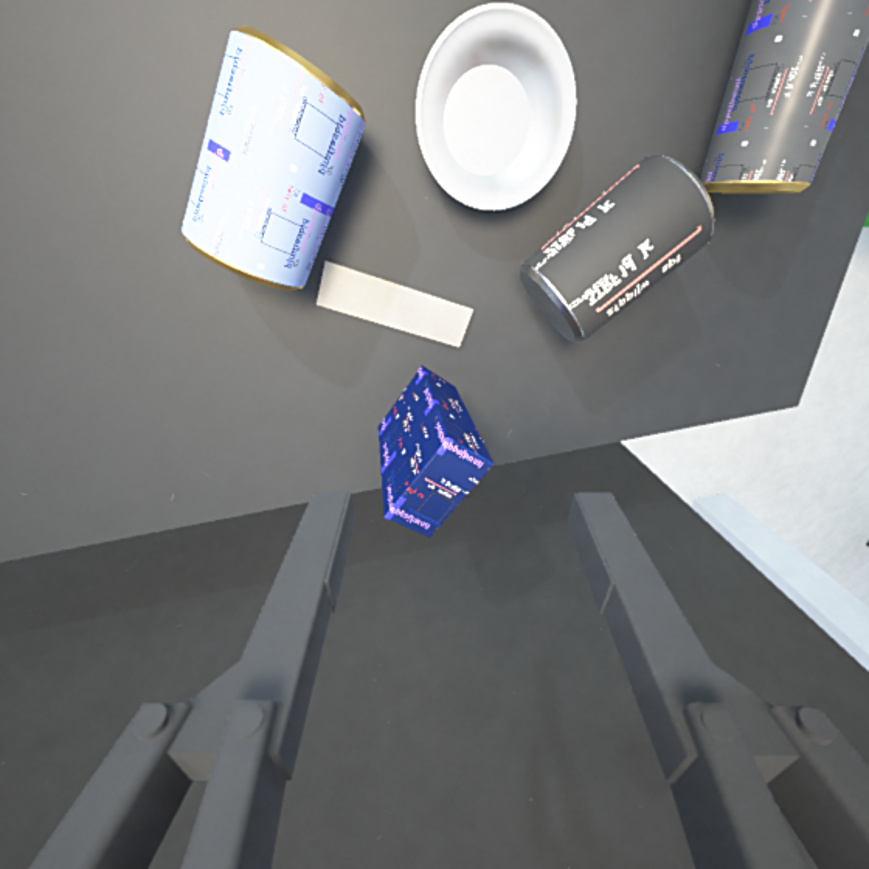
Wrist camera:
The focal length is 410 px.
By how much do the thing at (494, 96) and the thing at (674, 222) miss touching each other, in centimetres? 3.0 centimeters.
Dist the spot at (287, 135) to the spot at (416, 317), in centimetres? 14.8 centimeters.
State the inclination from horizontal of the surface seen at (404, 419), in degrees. 90°.
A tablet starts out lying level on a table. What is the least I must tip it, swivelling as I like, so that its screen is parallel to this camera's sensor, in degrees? 31°.
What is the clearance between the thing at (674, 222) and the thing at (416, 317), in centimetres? 4.3 centimeters.
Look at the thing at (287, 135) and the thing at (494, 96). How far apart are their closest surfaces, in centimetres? 3.1 centimeters.
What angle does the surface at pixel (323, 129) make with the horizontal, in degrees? 34°.
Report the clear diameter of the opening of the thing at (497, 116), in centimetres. 9.7 centimeters.
